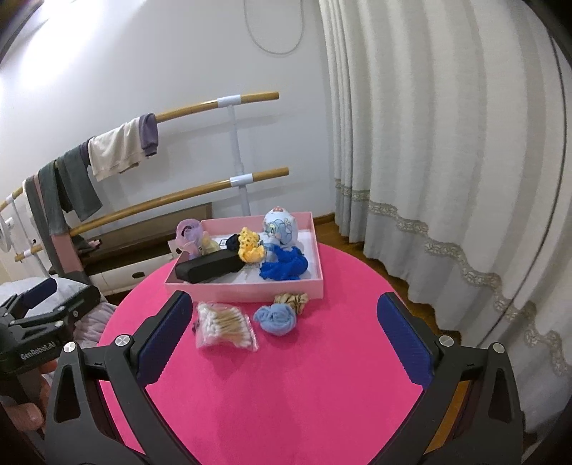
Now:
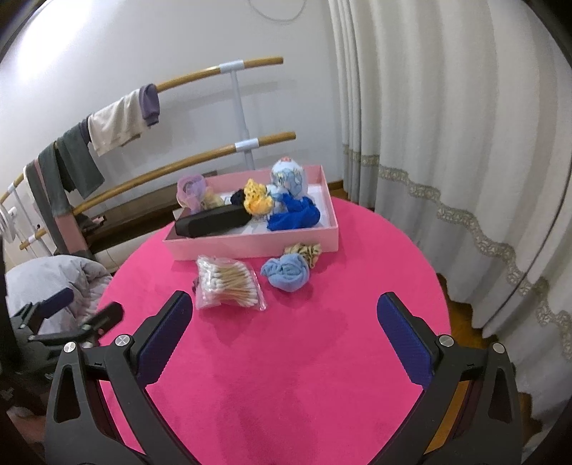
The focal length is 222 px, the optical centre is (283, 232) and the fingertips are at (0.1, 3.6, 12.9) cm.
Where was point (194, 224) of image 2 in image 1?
[193, 271]
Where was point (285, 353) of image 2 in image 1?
[275, 387]
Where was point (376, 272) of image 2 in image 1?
[357, 317]
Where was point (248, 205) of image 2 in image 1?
[242, 254]
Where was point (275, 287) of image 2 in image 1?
[266, 331]
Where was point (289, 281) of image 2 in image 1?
[278, 328]
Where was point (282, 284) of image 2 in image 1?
[273, 329]
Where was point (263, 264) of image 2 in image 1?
[256, 311]
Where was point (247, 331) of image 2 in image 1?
[241, 368]
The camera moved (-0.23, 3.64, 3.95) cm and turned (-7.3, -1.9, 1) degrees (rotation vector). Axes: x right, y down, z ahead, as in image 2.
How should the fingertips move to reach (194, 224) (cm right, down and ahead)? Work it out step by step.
Same point in image 1: (193, 271)
Lens distortion: too large to triangulate
Estimated depth ≈ 33.2 cm
Right of the camera ≈ -14.1 cm
Down from the camera ≈ -1.1 cm
Offset = (right, down, depth) - fingertips = (-14.1, -1.1, 33.2) - (0.1, 3.6, 12.9) = (-14.2, -4.7, 20.3) cm
Between the fingers? no
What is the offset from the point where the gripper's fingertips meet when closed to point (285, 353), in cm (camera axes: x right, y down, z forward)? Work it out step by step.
Same point in image 1: (275, 387)
Lens distortion: too large to triangulate
Estimated depth ≈ 22.1 cm
Right of the camera ≈ 0.3 cm
Down from the camera ≈ 13.5 cm
Offset = (right, down, depth) - fingertips = (0.3, 13.5, 22.1) - (0.1, 3.6, 12.9) = (0.2, 9.9, 9.2) cm
Between the fingers? no
